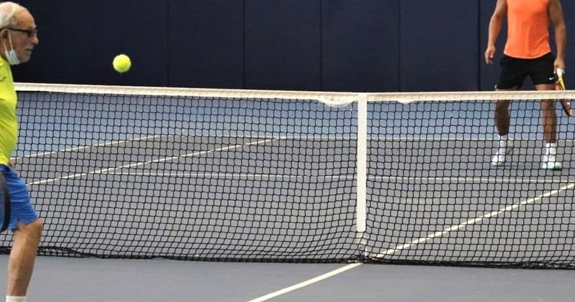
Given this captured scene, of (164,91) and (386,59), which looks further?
(386,59)

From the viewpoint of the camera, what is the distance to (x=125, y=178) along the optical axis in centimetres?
1780

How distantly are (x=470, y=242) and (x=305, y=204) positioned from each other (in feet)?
8.83

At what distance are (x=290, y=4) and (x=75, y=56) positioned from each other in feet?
11.3

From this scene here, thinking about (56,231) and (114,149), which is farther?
(114,149)

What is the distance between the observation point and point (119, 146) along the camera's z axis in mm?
21788

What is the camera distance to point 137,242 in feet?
44.0

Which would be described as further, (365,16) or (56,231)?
(365,16)

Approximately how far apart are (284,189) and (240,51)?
50.5 ft

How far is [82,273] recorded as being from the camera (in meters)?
11.9

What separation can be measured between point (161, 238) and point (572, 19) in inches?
671

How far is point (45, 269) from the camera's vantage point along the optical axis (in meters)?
12.1

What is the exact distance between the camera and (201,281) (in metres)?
11.5

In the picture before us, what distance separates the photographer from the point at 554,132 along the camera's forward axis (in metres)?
17.8

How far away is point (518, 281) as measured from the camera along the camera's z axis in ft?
37.2

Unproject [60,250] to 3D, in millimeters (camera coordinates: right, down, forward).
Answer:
(-1236, 545, 12893)

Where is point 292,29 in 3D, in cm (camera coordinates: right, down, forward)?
(6, -163, 3177)

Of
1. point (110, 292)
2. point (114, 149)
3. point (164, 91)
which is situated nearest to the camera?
point (110, 292)

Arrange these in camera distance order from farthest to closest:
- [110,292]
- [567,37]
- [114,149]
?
[567,37], [114,149], [110,292]

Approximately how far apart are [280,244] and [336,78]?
1847cm

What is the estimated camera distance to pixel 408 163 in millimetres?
19129

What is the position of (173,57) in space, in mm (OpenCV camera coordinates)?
(-1567, -1291, 32502)

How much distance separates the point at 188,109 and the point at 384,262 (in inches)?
663
